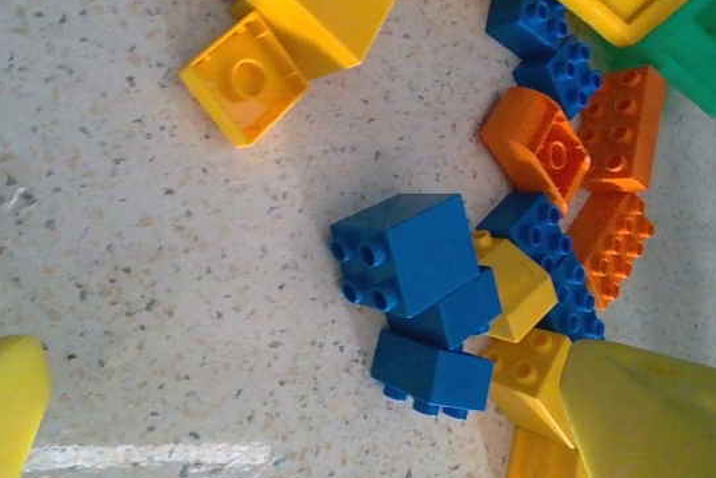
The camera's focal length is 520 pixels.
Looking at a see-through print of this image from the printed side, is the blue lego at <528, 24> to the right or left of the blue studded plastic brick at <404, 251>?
right

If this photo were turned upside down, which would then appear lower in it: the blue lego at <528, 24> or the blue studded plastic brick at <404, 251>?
the blue lego

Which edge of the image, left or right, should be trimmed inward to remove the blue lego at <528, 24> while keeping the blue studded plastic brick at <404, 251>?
right

